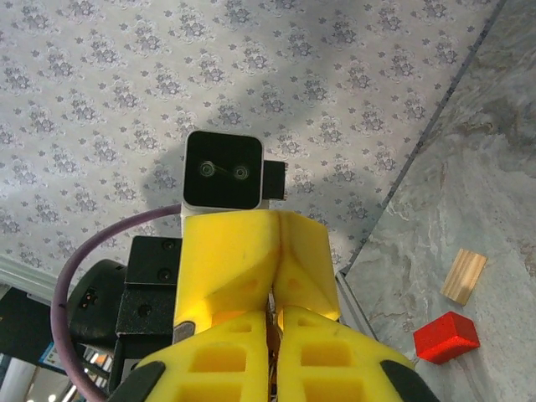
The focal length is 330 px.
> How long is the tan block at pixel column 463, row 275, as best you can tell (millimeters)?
60 mm
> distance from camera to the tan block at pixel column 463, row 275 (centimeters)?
36.8 cm
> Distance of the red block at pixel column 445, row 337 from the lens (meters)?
0.335 m
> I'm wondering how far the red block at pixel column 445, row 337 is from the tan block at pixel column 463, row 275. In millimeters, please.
75 mm
